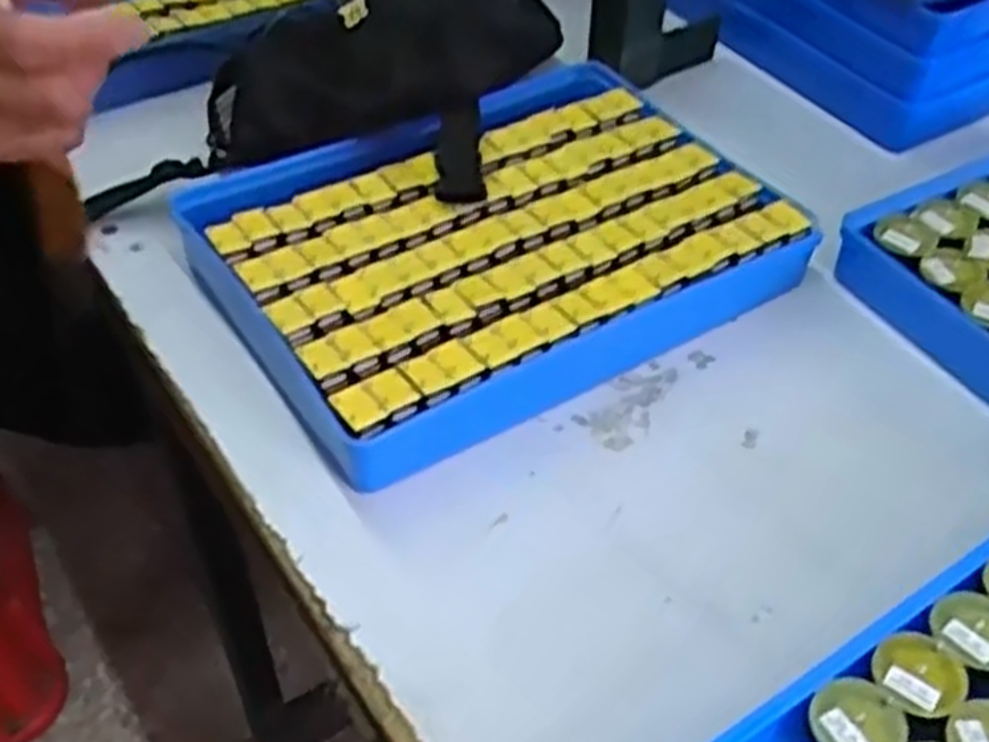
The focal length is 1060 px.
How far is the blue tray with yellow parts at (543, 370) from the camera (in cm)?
61.7
